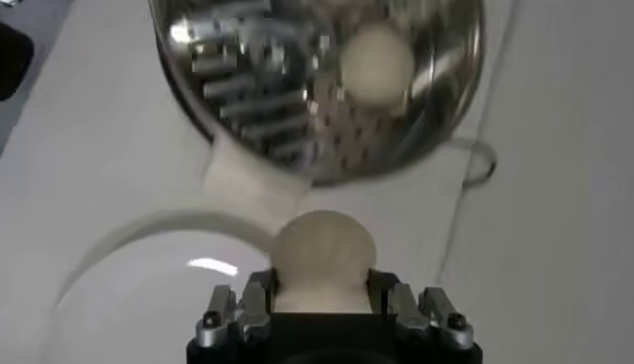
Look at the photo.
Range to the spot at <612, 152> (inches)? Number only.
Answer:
27.4
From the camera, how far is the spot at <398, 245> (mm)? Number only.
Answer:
554
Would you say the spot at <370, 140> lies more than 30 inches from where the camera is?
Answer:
nope
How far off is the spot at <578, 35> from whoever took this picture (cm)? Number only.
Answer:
67.8
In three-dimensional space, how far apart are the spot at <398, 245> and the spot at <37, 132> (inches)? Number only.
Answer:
19.0
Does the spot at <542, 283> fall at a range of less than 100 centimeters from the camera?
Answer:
yep
